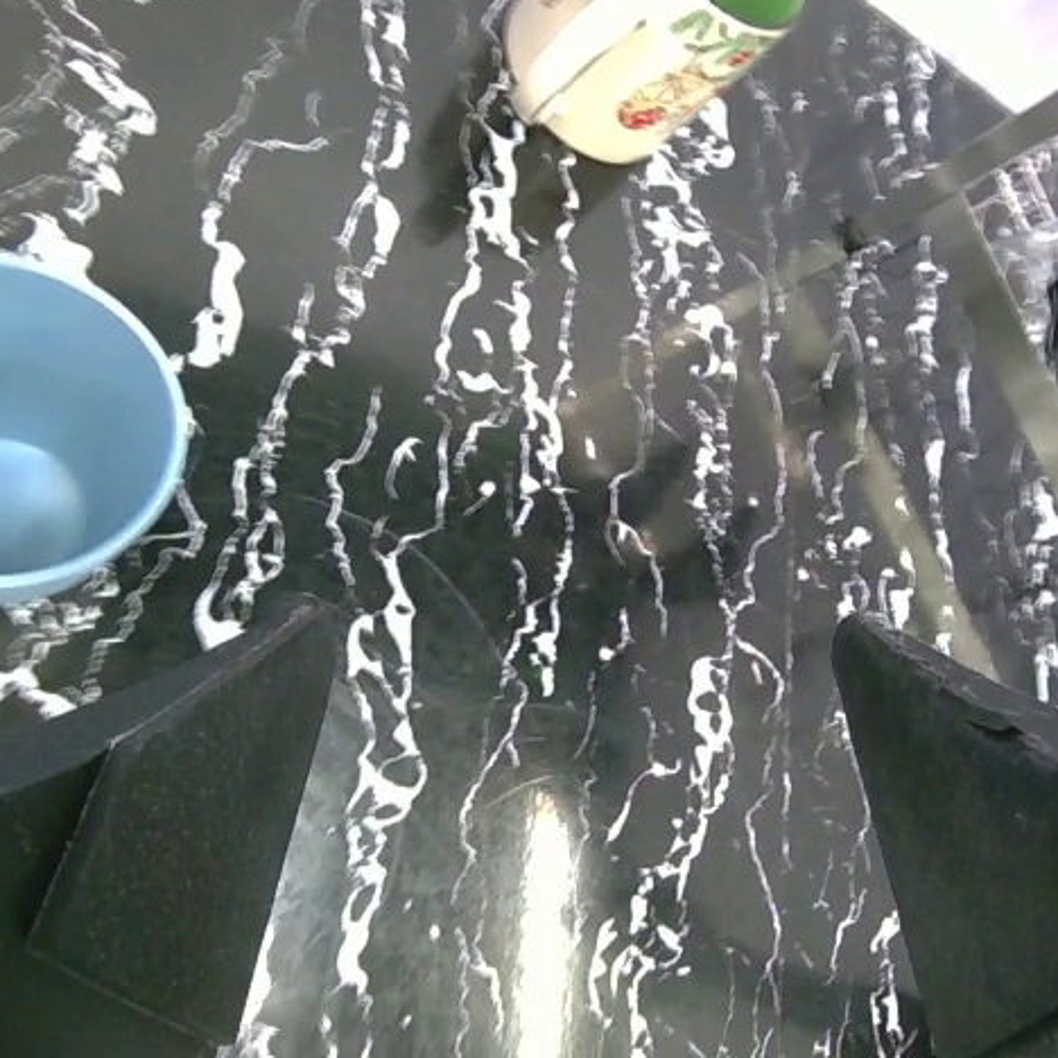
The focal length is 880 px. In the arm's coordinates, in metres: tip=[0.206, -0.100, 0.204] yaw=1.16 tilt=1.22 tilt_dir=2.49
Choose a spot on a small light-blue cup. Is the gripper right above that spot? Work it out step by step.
Small light-blue cup: pixel (28, 403)
Where the gripper would land: (272, 707)
Gap right in the image ≈ -0.089 m
Gap up in the image ≈ 0.082 m
Image right, in the arm's axes = (cos(yaw), sin(yaw)) = (cos(1.16), sin(1.16)) = (0.399, 0.917)
Image up, in the arm's axes = (-sin(yaw), cos(yaw)) = (-0.917, 0.399)
Move = gap right × image right + gap up × image up = -0.089 × (0.399, 0.917) + 0.082 × (-0.917, 0.399) = (-0.111, -0.049) m
Goal = tip + move = (0.206, -0.100) + (-0.111, -0.049) = (0.095, -0.149) m
Distance to move = √((-0.111)² + (-0.049)²) = 0.121 m
Lined up (within 0.02 m)? 0.121 ≥ 0.02, so no
